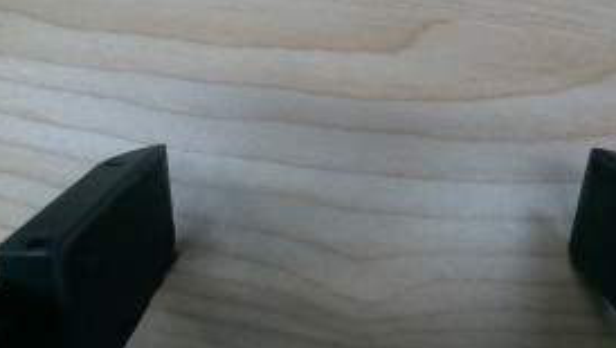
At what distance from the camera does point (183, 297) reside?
3.84 inches

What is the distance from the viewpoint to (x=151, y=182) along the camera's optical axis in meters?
0.075

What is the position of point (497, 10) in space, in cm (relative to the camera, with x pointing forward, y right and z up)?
(12.6, 5.0, 4.3)

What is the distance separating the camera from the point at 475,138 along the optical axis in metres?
0.110

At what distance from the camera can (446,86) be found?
0.116 metres

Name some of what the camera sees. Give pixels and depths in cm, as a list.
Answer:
- bare table (318,19): 12.6 cm

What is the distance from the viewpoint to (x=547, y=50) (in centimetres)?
11.9

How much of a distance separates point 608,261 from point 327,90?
0.222 feet

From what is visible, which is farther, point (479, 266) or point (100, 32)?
point (100, 32)

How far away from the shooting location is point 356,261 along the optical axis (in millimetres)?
99

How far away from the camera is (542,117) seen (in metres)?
0.111

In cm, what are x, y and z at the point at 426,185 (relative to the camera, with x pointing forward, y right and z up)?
(10.6, 2.6, -0.2)

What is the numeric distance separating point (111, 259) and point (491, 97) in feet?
0.296

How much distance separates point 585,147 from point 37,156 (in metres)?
0.124

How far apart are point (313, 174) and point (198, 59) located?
4.3cm

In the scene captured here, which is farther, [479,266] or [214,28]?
[214,28]

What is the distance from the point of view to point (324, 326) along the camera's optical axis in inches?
3.70
